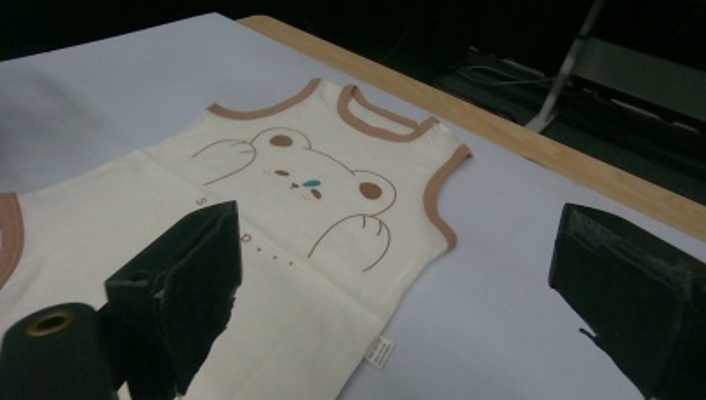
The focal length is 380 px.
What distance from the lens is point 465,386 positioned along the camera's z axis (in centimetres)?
22.5

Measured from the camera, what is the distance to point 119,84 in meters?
0.44

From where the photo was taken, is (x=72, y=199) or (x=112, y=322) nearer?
(x=112, y=322)

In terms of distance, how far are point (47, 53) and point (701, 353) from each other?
64.5 cm

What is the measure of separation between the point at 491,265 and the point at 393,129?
0.620ft

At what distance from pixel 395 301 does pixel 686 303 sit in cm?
21.3

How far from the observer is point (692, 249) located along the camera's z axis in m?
0.33

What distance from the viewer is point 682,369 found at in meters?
0.06

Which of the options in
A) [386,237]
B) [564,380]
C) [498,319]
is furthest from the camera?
[386,237]

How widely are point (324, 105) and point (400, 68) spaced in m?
1.62

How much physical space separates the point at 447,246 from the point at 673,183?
5.462ft

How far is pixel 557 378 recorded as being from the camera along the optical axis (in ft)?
0.77

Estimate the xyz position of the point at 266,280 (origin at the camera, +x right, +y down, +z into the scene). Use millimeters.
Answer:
(-60, 57, 266)

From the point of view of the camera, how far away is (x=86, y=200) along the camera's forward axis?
1.002ft

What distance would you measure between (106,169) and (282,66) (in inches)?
10.26

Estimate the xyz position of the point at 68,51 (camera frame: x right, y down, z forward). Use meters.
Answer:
(-0.367, -0.192, 0.489)

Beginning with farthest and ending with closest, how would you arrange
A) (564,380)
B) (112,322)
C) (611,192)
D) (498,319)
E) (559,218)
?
(611,192) > (559,218) > (498,319) > (564,380) > (112,322)

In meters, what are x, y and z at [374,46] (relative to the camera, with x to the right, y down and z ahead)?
(0.112, -0.786, 1.929)

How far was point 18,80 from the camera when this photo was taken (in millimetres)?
428

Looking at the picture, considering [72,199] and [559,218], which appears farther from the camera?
[559,218]

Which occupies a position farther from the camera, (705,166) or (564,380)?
(705,166)

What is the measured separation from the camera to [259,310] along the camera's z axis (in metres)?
0.25

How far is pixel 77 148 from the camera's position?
35.4 cm
